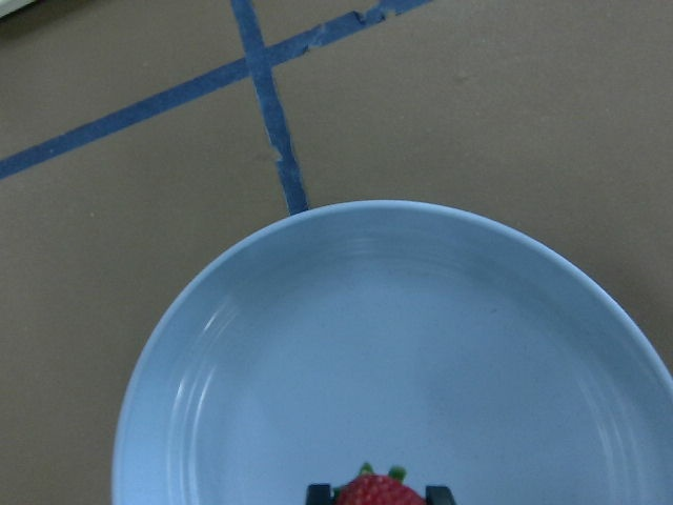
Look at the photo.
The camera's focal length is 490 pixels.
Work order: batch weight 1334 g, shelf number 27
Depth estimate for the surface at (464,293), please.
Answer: 18.1 cm
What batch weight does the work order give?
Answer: 1334 g
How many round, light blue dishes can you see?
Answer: There is one round, light blue dish.
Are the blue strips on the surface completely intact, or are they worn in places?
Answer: The blue strips are worn and chipped in places.
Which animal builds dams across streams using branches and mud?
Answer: The beaver
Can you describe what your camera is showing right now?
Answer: I see a light blue round dish on a brownish surface marked with crossing strips of dark blue tape. At the bottom edge, something red with bits of green is between two dark gripper tips. A pale object just peeks in at the top left corner.
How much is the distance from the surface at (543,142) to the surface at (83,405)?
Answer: 22.9 cm
